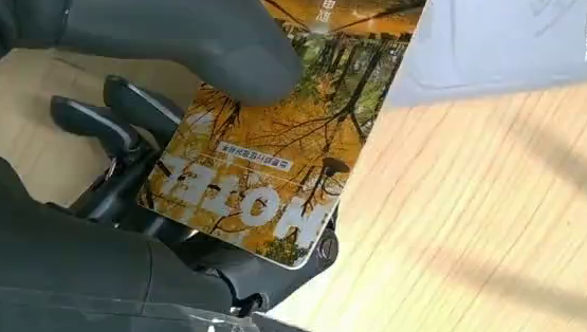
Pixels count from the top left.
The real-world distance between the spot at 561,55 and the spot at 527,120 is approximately four centimetres.
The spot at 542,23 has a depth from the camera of sixteen centimetres.
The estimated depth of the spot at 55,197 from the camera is seventeen centimetres.
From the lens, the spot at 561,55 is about seventeen centimetres away.
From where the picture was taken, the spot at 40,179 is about seventeen centimetres away.
